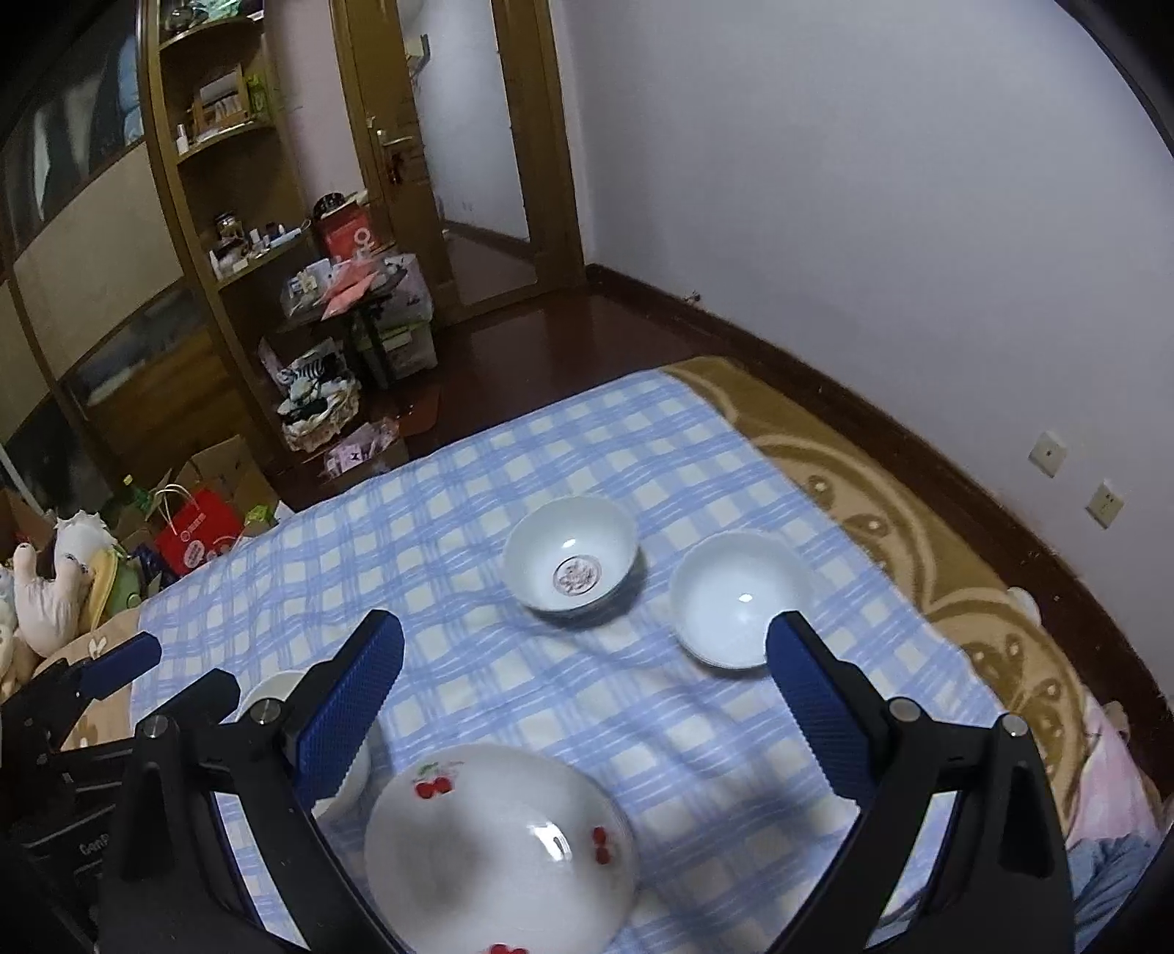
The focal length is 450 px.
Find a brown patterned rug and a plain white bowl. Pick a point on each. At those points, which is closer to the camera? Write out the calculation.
Brown patterned rug: at (939, 574), depth: about 34.8 cm
Plain white bowl: at (572, 551), depth: about 41.3 cm
Compare the depths: 34.8 < 41.3
Closer: brown patterned rug
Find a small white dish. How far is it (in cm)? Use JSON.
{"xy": [495, 849], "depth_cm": 23.9}
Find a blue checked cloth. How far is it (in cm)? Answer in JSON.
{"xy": [739, 823], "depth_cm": 23.8}
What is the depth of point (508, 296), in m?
2.014
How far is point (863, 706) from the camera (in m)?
0.064
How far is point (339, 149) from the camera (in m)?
1.187
